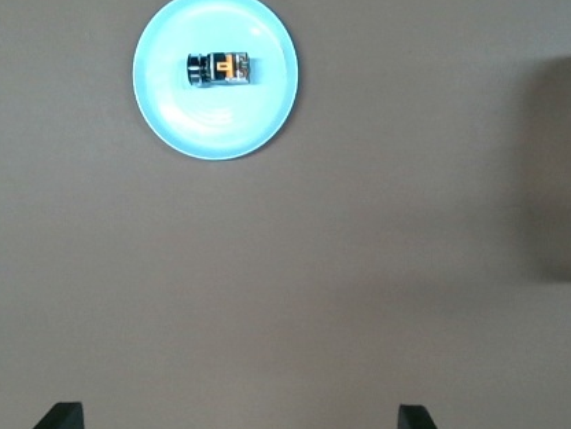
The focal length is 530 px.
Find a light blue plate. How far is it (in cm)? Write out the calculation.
Location: (207, 123)
Opposite edges: (133, 74), (297, 74)
Span in pixels = 297 - 133 = 164 px
Actual span: about 18.4 cm
Depth = focal length * actual span / span in pixels = 530 * 18.4 / 164 = 59.5 cm
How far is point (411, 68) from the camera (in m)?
0.60
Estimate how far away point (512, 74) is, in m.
0.59
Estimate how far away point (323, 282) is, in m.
0.64
